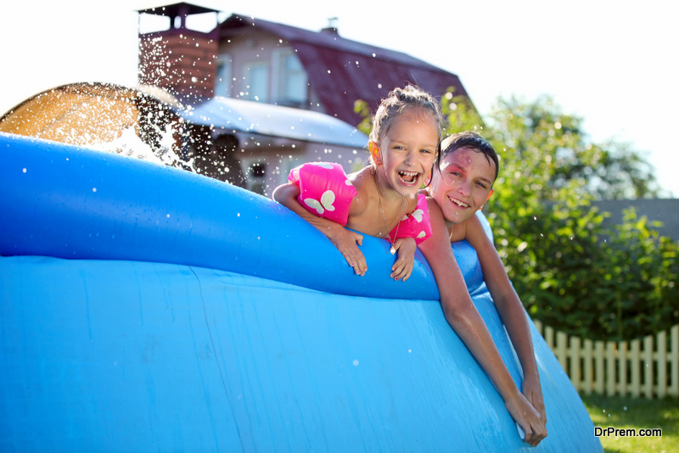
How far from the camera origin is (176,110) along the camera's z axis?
15.6ft

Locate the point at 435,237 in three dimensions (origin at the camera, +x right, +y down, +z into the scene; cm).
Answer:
(33, 4, 229)

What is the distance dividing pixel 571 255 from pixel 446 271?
3997 millimetres

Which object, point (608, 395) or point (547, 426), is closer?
point (547, 426)

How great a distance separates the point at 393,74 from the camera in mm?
15438

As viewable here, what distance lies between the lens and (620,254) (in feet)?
18.7

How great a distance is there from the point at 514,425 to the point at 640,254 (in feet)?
13.6

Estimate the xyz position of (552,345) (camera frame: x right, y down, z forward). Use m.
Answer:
(1.79, 1.00, 5.65)

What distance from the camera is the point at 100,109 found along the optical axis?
3.80 m

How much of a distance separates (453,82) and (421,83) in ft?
8.32

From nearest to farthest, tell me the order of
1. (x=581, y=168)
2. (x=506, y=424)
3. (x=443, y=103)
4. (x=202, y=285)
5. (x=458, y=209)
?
1. (x=202, y=285)
2. (x=506, y=424)
3. (x=458, y=209)
4. (x=443, y=103)
5. (x=581, y=168)

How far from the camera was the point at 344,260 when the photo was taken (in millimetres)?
1845

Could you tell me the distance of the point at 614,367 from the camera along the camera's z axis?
5.39 m

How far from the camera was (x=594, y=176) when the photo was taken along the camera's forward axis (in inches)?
1080

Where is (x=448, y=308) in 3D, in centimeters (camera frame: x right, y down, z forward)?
(35, 26, 216)

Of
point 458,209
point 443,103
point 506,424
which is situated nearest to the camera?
point 506,424

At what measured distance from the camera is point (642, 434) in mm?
3828

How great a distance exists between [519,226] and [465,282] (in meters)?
3.52

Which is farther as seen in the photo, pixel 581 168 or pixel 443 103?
pixel 581 168

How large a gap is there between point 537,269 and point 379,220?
13.2ft

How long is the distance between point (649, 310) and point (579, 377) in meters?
0.84

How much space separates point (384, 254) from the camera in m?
1.98

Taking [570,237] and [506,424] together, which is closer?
[506,424]
